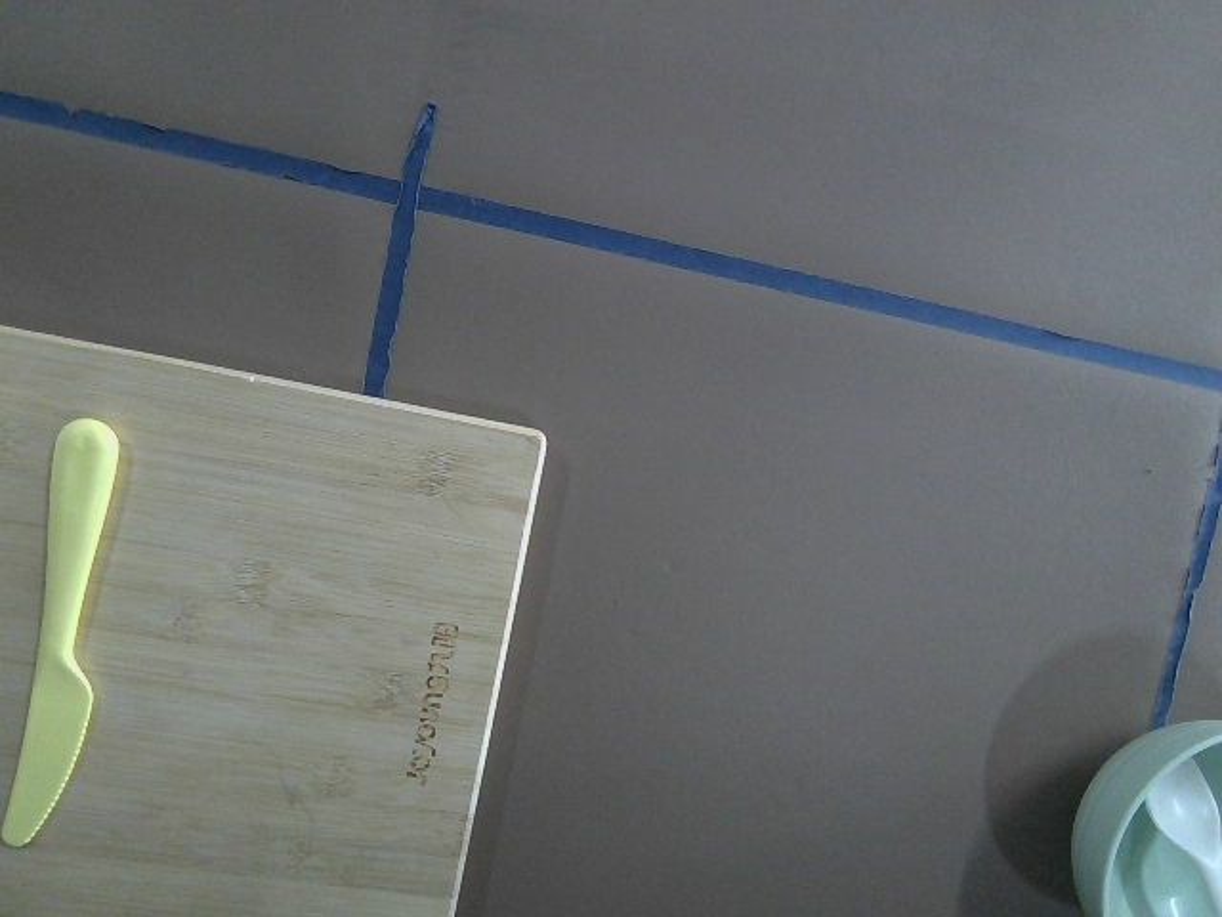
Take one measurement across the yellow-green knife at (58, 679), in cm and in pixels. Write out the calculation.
Actual size ≈ 17.1 cm
Edge pixels: (37, 831), (94, 421)
Size in pixels = √((94 - 37)² + (831 - 421)²) = 414 px
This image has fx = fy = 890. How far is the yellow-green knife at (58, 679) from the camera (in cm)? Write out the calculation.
Depth = focal length × actual size / size in pixels = 890 × 17.1 / 414 = 36.8 cm
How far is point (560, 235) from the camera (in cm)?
38.0
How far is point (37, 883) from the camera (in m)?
0.364
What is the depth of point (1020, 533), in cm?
41.8
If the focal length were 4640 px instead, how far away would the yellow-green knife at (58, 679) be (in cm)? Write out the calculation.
Depth = focal length × actual size / size in pixels = 4640 × 17.1 / 414 = 191.7 cm
